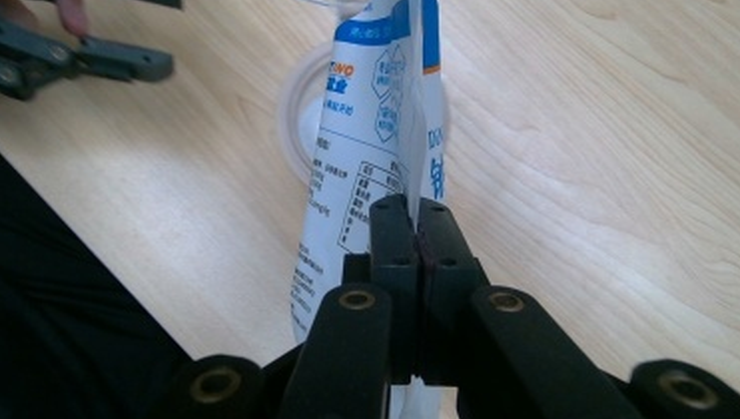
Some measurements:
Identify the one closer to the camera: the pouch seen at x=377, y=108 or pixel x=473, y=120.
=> The pouch seen at x=377, y=108 is in front.
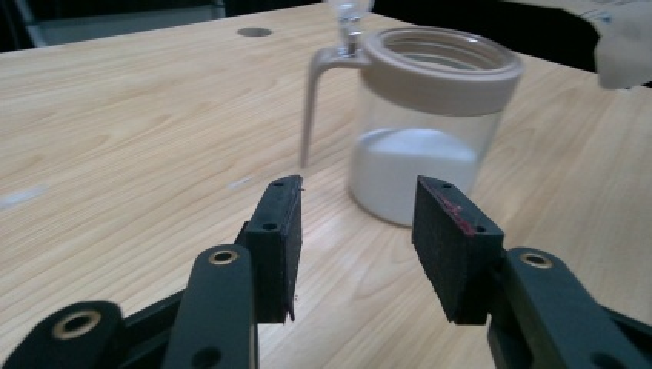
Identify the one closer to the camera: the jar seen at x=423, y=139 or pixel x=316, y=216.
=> The jar seen at x=423, y=139 is in front.
